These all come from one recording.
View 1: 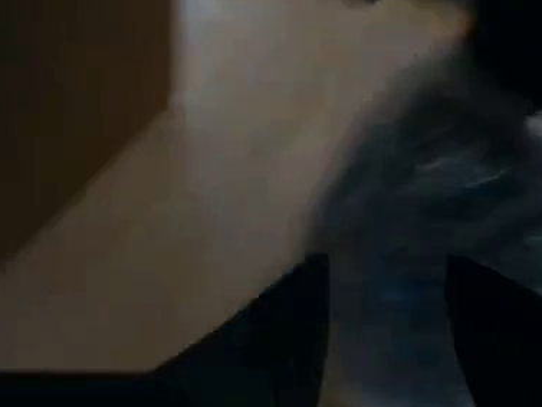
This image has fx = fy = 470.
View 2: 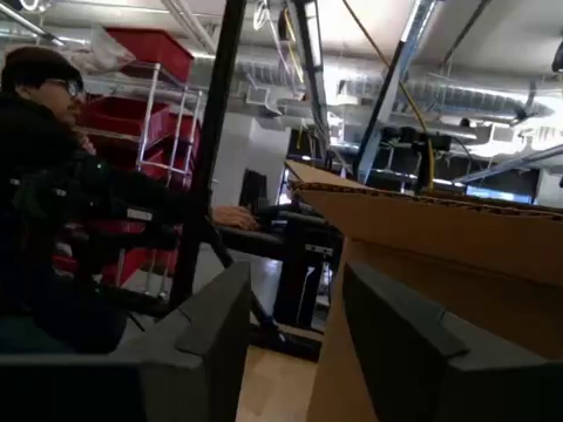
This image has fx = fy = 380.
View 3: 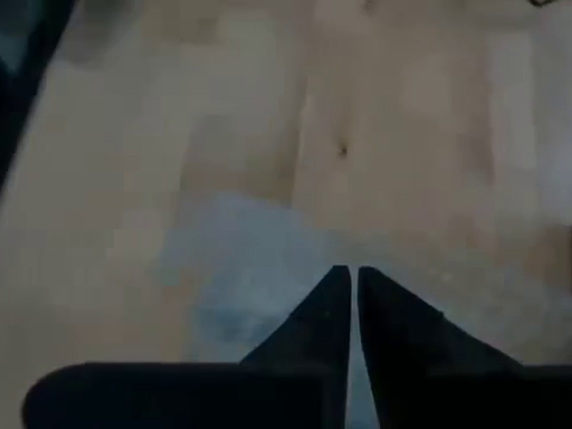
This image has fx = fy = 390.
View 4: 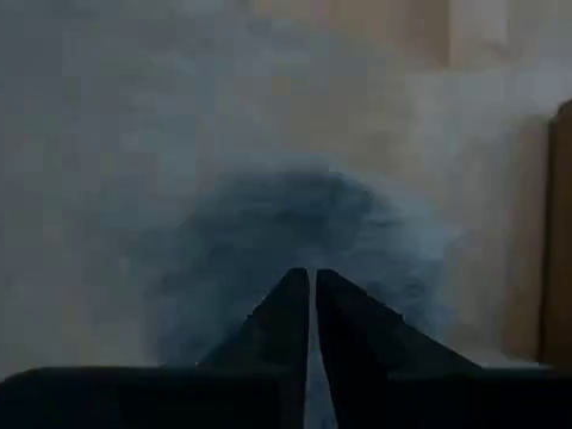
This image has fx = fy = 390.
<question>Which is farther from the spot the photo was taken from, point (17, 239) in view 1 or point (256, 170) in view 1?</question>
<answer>point (256, 170) in view 1</answer>
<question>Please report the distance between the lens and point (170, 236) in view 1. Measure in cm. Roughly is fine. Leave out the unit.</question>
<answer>23</answer>
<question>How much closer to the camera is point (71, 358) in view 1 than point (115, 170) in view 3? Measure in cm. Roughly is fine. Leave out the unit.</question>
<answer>10</answer>
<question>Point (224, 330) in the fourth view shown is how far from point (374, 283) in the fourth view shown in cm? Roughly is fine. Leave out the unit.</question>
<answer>9</answer>
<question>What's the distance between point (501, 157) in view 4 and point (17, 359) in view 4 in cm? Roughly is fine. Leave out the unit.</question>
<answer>30</answer>
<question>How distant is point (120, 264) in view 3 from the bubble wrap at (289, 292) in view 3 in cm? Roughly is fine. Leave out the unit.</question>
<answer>12</answer>
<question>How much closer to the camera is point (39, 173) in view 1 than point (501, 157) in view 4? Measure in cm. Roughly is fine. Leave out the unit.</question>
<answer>5</answer>
